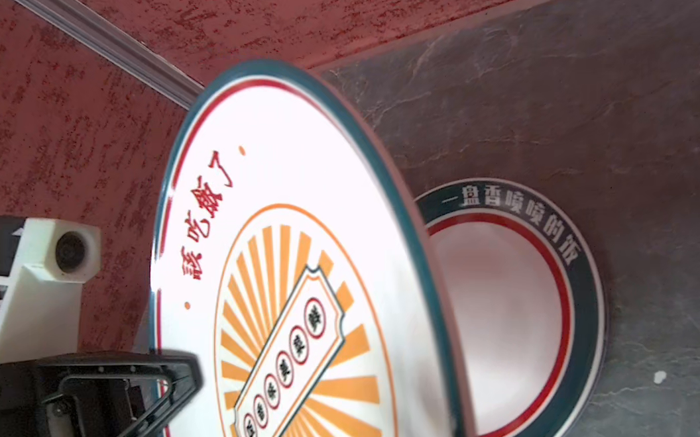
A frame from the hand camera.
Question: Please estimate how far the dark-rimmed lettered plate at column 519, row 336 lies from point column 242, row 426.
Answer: around 19.3 cm

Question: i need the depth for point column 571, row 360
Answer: around 25.6 cm

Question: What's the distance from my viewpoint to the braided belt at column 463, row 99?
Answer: not in frame

